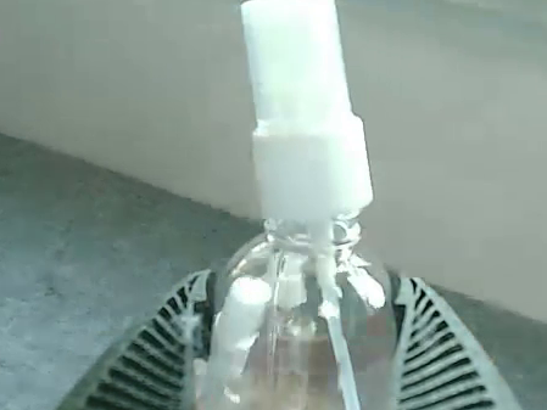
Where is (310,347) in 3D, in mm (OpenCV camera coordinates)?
(7, 28, 109)

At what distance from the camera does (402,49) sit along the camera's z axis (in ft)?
1.458

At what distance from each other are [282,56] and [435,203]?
0.407 metres

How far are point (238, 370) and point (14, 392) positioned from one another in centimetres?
27.4

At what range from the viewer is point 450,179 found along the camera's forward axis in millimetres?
466

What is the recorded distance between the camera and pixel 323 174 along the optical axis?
10.5 centimetres

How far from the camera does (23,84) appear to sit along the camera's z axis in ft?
2.085

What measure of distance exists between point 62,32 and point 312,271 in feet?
1.846

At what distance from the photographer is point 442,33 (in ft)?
1.398

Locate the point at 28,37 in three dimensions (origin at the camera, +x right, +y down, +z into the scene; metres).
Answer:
(-0.261, -0.181, 0.610)

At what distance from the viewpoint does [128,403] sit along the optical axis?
0.291 feet

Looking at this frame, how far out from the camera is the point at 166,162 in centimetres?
58.9

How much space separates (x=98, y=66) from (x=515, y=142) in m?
0.419

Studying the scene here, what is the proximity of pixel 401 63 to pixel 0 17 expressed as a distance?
44.3 centimetres

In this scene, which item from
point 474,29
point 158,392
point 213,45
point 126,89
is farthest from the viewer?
point 126,89

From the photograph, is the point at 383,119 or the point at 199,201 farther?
the point at 199,201

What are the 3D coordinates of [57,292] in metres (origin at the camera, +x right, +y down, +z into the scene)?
(-0.156, 0.064, 0.421)

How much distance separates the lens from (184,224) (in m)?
0.533

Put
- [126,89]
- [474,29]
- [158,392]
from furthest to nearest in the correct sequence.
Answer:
[126,89] > [474,29] > [158,392]

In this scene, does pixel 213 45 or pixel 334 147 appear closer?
pixel 334 147

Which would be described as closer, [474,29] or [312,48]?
[312,48]

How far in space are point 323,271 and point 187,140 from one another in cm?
47.6

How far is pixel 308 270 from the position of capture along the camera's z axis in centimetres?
11.0
